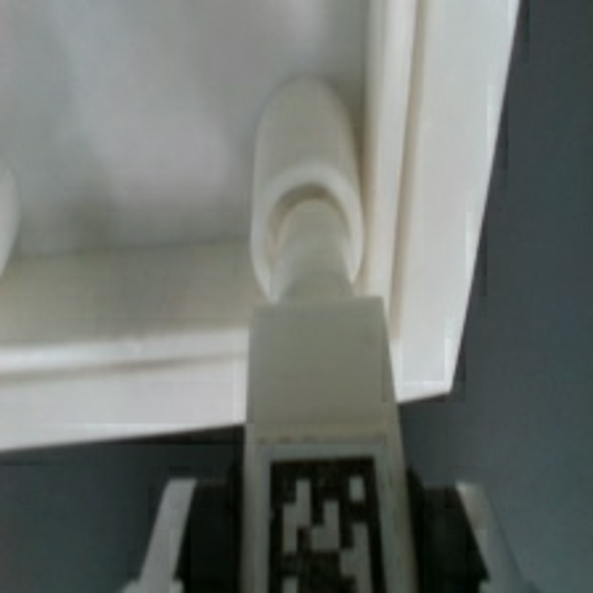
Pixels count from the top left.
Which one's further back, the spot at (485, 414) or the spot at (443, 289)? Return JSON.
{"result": "spot at (485, 414)"}

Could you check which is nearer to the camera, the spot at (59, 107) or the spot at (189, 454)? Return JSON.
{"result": "spot at (59, 107)"}

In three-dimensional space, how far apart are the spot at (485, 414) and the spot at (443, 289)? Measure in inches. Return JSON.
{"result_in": 3.6}

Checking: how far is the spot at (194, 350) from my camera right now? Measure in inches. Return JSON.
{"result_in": 5.7}

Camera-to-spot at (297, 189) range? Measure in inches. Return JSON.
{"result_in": 4.1}

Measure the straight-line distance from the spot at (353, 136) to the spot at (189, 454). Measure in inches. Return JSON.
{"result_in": 5.2}

